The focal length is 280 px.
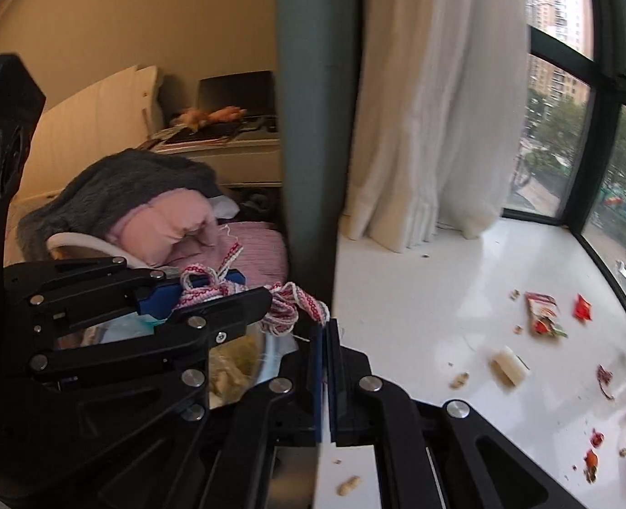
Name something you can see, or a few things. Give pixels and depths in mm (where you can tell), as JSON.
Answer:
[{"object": "snack wrapper", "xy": [542, 322], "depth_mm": 370}, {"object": "red wrapper", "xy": [582, 308]}, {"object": "cord", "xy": [287, 308]}]

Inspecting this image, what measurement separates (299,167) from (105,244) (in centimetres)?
39.6

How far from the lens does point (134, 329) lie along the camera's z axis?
326 millimetres

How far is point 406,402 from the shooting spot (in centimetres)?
6.7

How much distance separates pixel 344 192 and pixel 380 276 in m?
0.244

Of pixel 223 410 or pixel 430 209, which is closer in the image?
pixel 223 410

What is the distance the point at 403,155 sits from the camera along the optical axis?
455 mm

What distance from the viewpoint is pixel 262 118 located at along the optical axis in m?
0.938

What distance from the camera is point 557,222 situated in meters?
0.651

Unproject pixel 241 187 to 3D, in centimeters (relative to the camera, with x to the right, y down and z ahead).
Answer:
(-21.4, -20.0, 80.3)

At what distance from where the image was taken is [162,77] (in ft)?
3.021

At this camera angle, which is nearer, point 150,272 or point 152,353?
point 152,353

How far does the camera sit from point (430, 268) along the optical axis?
0.515 metres

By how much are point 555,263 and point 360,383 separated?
2.454 feet

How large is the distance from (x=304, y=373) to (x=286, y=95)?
500 mm

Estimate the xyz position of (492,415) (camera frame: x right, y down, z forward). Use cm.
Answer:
(24.7, 22.0, 27.6)

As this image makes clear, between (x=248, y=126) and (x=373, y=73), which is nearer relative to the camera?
(x=373, y=73)

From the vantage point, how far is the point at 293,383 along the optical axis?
7.8 cm
